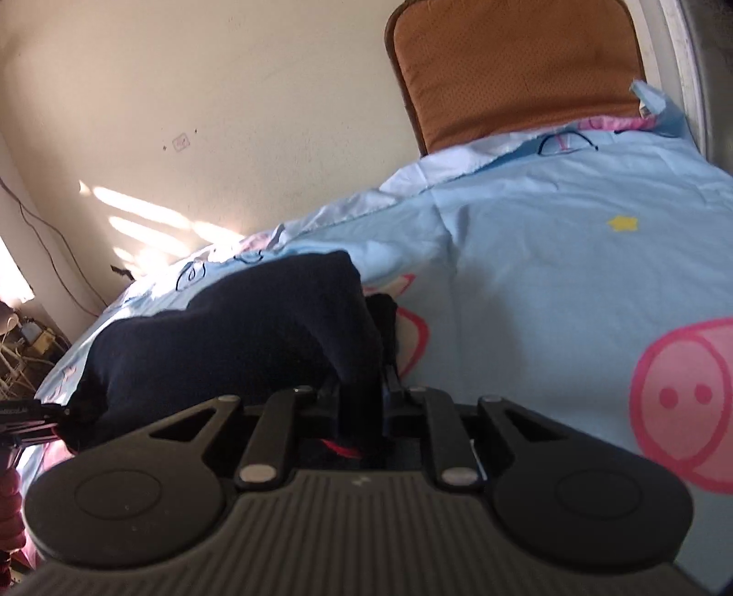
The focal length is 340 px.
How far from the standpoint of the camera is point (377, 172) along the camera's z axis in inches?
16.12

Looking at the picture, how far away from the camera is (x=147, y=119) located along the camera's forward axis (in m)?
0.40

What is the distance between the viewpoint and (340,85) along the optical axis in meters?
0.35

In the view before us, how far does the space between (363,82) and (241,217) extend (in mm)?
265

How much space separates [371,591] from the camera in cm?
3.2

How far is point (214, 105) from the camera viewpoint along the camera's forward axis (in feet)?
1.26

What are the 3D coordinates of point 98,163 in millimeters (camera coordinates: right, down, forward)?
(-496, -262, 453)

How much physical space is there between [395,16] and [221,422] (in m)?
0.43

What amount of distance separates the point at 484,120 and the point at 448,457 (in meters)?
0.38

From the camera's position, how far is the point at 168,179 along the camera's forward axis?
458mm

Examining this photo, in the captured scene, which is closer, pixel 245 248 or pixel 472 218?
pixel 472 218

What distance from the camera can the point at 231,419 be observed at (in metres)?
0.08

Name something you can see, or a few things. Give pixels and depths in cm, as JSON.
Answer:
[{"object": "brown cushion", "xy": [513, 69], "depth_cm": 28.6}, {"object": "sheet", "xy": [550, 275], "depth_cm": 23.3}]

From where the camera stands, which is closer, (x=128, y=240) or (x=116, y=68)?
(x=116, y=68)

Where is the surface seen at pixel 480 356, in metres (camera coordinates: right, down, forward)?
(0.075, 0.034, 0.199)

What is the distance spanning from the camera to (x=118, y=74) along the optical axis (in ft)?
1.16

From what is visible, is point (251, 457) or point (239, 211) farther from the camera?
point (239, 211)

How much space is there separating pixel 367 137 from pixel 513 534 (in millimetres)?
422
